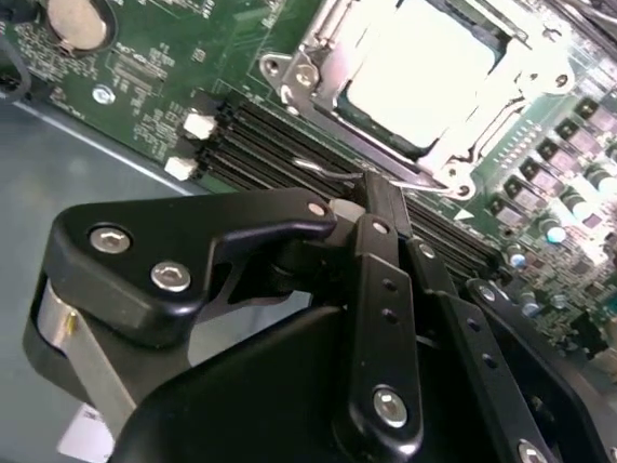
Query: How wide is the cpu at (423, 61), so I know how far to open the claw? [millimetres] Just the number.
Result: 43
